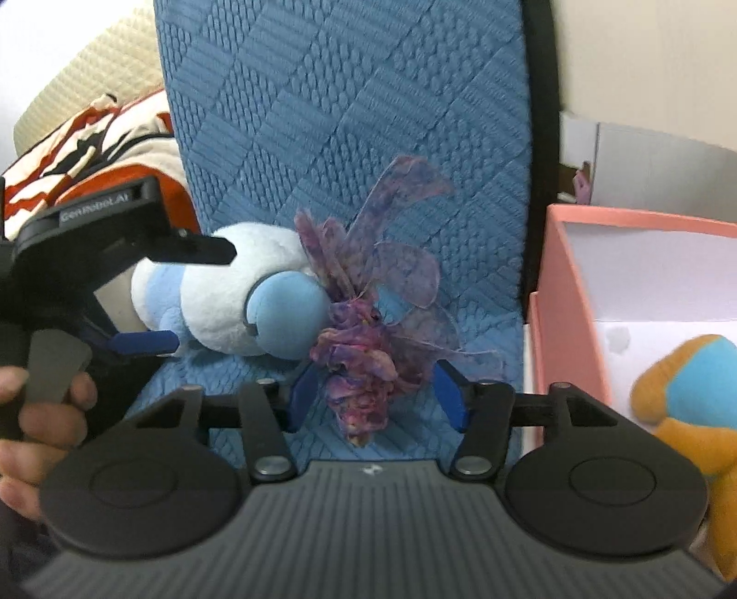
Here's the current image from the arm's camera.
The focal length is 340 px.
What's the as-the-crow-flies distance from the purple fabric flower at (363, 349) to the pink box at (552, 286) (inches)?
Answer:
That's roughly 5.1 in.
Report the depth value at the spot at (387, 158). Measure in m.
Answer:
The spot at (387, 158) sits about 0.248 m away.
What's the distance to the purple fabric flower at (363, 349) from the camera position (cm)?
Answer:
I'd estimate 19.4 cm.
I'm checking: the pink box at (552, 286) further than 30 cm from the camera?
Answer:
no
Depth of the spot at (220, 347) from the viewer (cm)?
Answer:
Somewhere near 24.7 cm.
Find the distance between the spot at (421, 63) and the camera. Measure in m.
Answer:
0.199 m or so.
